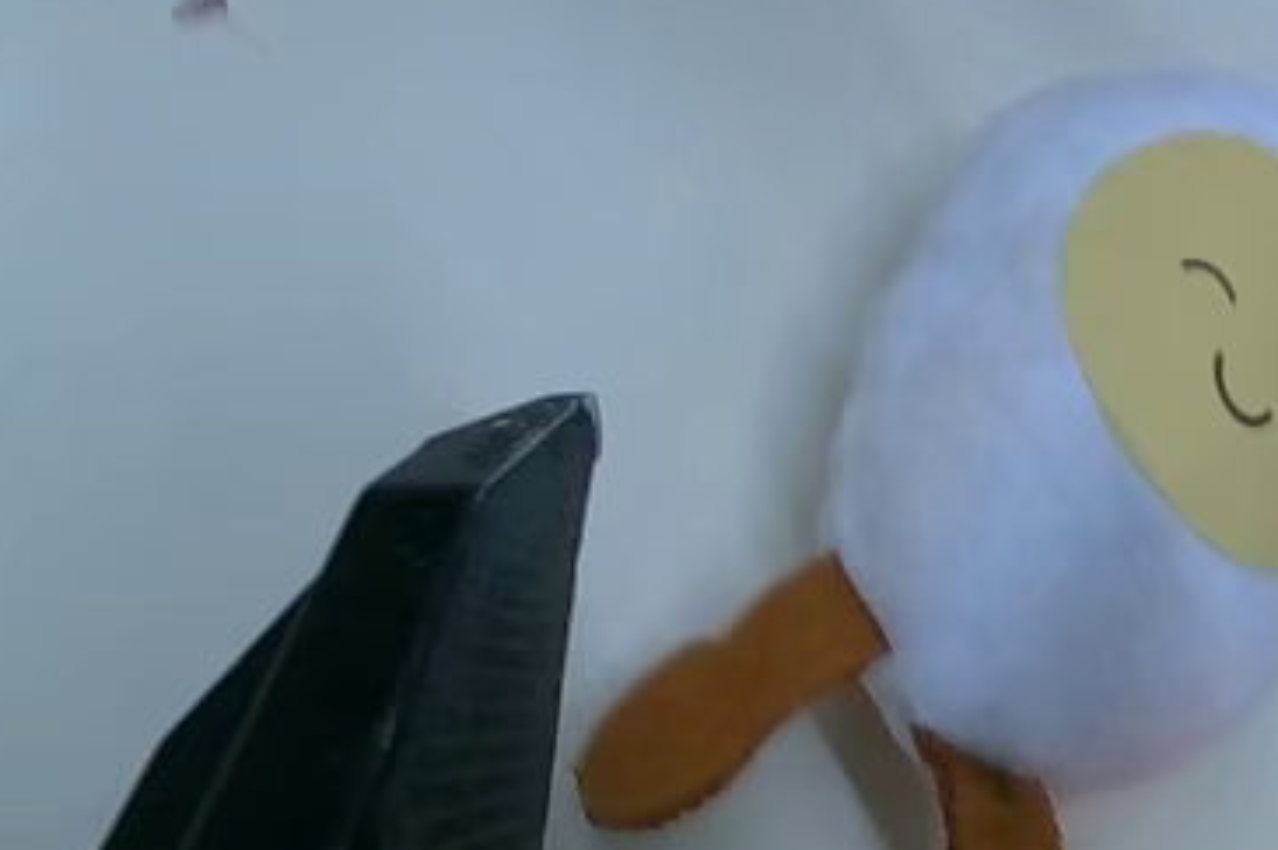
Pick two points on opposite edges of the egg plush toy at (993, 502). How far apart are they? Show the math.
True size ≈ 5.4 cm
Edge pixels: (844, 403), (1270, 686)
Apparent size = √((1270 − 844)² + (686 − 403)²) = 511 px
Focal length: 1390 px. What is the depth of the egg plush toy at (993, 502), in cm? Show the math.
Distance = focal length × true size / apparent size = 1390 × 5.4 / 511 = 14.7 cm
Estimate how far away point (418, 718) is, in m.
0.066
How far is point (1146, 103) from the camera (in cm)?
16.2
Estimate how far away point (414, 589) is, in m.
0.072
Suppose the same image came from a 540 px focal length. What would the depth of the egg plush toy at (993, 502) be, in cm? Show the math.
Distance = focal length × true size / apparent size = 540 × 5.4 / 511 = 5.7 cm
